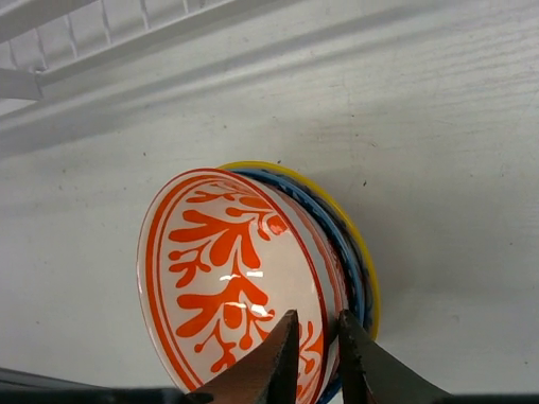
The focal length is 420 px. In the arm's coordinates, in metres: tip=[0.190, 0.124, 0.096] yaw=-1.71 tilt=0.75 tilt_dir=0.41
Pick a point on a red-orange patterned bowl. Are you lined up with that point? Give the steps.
Red-orange patterned bowl: at (230, 284)
Spot straight below the gripper: (338, 295)
Error right in the image ≈ -0.071 m
Error up in the image ≈ -0.012 m, after correcting for the viewing angle (in raw pixels, the point is above the landing spot)
Image right, in the arm's axes = (cos(yaw), sin(yaw)) = (cos(-1.71), sin(-1.71)) = (-0.139, -0.990)
Image up, in the arm's axes = (-sin(yaw), cos(yaw)) = (0.990, -0.139)
Move = error right · image right + error up · image up = -0.071 · (-0.139, -0.990) + (-0.012) · (0.990, -0.139) = (-0.002, 0.072) m
New position = tip + move = (0.190, 0.124) + (-0.002, 0.072) = (0.188, 0.196) m
Length of the move = √((-0.002)² + 0.072²) = 0.072 m
Lined up (within 0.02 m)? 0.072 ≥ 0.02, so no
